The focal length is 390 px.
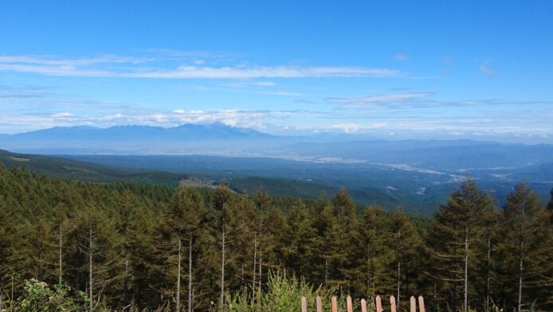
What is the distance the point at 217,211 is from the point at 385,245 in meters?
12.3

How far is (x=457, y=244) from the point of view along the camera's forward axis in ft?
76.6

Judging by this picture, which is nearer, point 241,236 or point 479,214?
point 479,214

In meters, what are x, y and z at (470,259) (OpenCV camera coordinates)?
(11.87, 6.39, 24.36)

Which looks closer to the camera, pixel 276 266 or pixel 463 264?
pixel 463 264

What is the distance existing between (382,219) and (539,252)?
34.1 feet

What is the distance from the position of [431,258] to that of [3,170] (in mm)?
82772

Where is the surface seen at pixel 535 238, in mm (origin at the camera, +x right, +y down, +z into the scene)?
(14992, 4785, 23164)

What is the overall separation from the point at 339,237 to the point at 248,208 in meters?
6.85

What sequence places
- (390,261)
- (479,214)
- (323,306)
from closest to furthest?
(323,306) < (479,214) < (390,261)

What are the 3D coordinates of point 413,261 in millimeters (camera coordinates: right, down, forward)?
(10158, 7848, 29311)

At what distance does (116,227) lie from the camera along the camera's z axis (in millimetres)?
33046

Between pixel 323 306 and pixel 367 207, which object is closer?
pixel 323 306

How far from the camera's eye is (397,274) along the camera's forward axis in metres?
29.1

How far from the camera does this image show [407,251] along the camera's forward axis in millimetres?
27487

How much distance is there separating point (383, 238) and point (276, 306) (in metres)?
20.3

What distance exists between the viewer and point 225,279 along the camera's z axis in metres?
30.5

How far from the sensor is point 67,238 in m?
30.8

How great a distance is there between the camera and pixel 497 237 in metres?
24.9

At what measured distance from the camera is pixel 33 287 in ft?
19.6

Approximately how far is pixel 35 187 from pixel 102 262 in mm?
47454

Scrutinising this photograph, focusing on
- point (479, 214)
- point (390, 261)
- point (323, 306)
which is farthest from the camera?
point (390, 261)

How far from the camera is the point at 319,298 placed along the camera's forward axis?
6.38 metres
